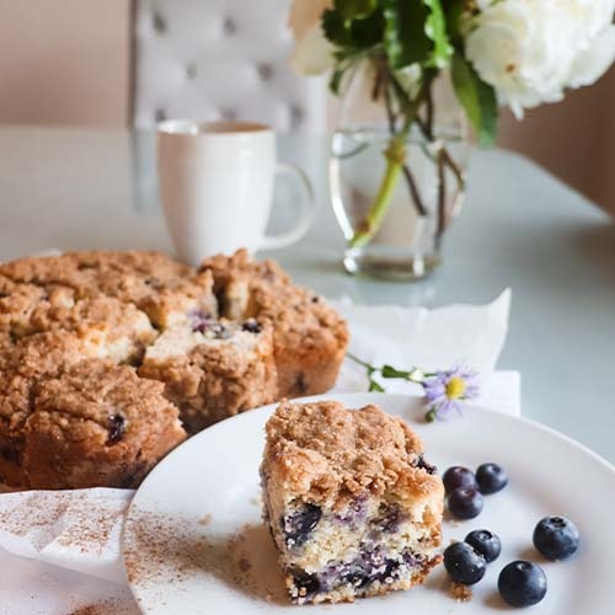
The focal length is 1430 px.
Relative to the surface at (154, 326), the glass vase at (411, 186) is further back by 0.20 m.
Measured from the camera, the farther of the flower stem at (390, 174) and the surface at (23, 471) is the flower stem at (390, 174).
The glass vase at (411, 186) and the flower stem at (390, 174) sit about 0.02 m from each other.
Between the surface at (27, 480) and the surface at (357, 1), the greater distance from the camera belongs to the surface at (357, 1).
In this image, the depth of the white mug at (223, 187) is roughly 1.16 m.
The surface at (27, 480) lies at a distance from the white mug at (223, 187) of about 0.37 m.
